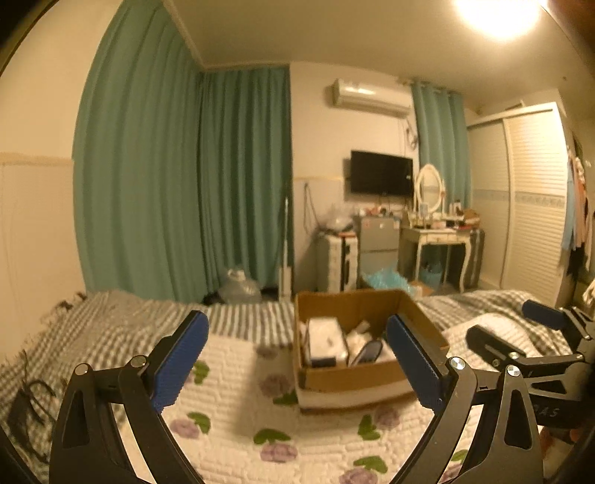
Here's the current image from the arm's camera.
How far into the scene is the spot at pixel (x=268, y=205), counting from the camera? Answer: 213.8cm
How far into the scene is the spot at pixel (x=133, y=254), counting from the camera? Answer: 97.0cm
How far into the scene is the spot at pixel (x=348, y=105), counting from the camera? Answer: 194.8cm
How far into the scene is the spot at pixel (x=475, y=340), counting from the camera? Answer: 10.6cm
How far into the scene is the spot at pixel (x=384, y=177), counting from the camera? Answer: 205.5cm
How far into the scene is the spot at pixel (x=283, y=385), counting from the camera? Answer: 31.6cm
